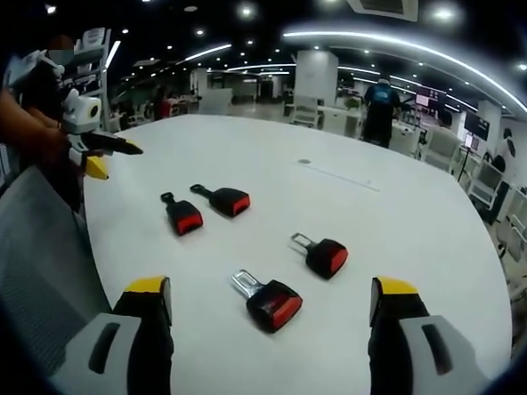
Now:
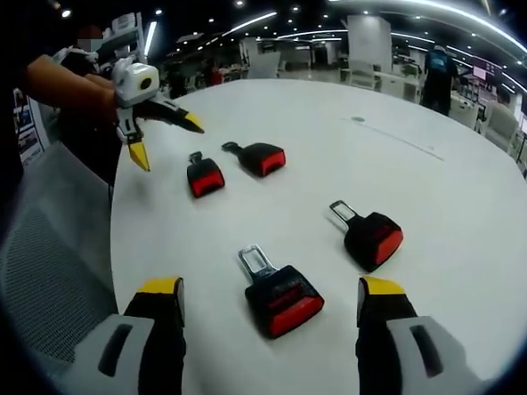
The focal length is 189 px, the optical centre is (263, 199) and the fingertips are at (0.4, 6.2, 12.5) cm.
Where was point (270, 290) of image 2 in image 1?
[265, 297]
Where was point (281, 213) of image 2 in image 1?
[254, 244]
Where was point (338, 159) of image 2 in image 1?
[291, 200]
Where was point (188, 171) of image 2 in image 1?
[167, 212]
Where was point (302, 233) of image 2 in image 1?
[273, 258]
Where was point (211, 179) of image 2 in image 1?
[191, 219]
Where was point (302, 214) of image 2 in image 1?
[270, 245]
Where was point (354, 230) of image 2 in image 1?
[312, 253]
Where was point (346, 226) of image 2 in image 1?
[305, 250]
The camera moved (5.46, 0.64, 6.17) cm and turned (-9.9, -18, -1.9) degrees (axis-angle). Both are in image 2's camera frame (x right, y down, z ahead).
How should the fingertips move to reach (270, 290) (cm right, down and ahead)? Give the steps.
In image 1: (265, 297)
Lens distortion: small
With the camera's turn undone = (265, 297) rotated by (9.9, 18, 1.9) degrees = (322, 263)
Shift in x = 322 − 270 = 52 px
Pixels from centre = 322 − 263 = 59 px
Depth = (focal length × move right − pixels from centre × move ahead) / shift = (189 × 5.46 − 59 × 6.17) / 52 = (1031.94 − 364.03) / 52 = 667.91 / 52 = 12.8 cm
Right of the camera ≈ 0.5 cm
Down from the camera ≈ 6.8 cm
Offset = (right, down, depth) − fingertips = (0.5, 6.8, 12.8) − (0.4, 6.2, 12.5) = (0.1, 0.6, 0.3) cm
Would the fingertips close on that exact spot? yes
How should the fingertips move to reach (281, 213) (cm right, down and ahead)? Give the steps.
In image 1: (254, 244)
Lens distortion: small
With the camera's turn undone = (254, 244) rotated by (9.9, 18, 1.9) degrees = (313, 212)
Shift in x = 313 − 281 = 32 px
Pixels from centre = 313 − 263 = 50 px
Depth = (focal length × move right − pixels from centre × move ahead) / shift = (189 × 5.46 − 50 × 6.17) / 32 = (1031.94 − 308.5) / 32 = 723.44 / 32 = 22.6 cm
Right of the camera = (x − centre x) × depth / focal length = (281 − 263) × 22.6 / 189 = 2.2 cm
Down from the camera = (y − centre y) × depth / focal length = (213 − 199) × 22.6 / 189 = 1.7 cm
Offset = (right, down, depth) − fingertips = (2.2, 1.7, 22.6) − (0.4, 6.2, 12.5) = (1.8, -4.5, 10.1) cm
Would the fingertips close on that exact spot? no
